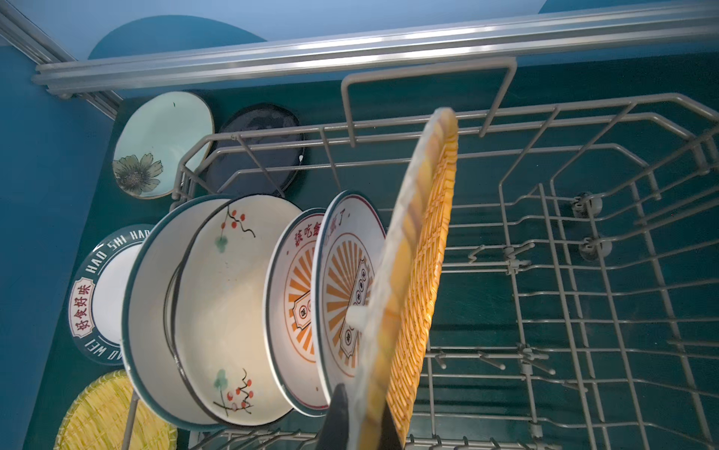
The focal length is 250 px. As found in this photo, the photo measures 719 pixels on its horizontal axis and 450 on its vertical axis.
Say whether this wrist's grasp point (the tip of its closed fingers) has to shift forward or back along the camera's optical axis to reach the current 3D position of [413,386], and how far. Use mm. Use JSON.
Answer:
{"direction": "forward", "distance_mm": 89}

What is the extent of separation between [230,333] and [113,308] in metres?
0.34

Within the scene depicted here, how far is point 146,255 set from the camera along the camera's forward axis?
178mm

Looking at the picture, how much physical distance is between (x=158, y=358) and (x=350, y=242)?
162mm

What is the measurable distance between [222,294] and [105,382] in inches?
12.74

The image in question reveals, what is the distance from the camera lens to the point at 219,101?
463 mm

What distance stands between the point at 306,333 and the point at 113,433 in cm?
38.0

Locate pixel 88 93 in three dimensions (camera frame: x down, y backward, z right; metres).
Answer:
(-0.266, -0.455, -0.478)

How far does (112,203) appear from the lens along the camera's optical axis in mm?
449

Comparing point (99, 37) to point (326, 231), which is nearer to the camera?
point (326, 231)

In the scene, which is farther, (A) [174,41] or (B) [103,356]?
(A) [174,41]

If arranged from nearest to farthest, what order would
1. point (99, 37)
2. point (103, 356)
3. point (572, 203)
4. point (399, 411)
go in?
point (399, 411) → point (572, 203) → point (103, 356) → point (99, 37)

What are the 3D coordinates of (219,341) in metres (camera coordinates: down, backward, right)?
(0.066, -0.197, -0.105)

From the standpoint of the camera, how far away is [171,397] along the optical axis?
0.577 feet

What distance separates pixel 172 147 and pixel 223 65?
0.16 m

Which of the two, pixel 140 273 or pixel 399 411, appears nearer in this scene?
pixel 399 411

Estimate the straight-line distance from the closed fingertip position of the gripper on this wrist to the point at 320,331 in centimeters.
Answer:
6.2

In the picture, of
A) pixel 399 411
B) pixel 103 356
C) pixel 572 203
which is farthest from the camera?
pixel 103 356

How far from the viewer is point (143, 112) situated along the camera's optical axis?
1.521 ft

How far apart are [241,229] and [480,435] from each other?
33.9cm

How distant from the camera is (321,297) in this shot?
16.2cm

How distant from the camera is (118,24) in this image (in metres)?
0.38

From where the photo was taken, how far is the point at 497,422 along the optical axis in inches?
11.67

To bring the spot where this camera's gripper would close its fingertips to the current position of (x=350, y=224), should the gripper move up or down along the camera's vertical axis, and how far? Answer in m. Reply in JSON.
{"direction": "up", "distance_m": 0.072}

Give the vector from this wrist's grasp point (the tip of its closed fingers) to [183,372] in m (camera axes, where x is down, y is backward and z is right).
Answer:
(0.027, -0.081, -0.118)

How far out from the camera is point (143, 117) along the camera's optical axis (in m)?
0.46

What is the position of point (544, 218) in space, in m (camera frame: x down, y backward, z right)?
(-0.038, -0.318, 0.241)
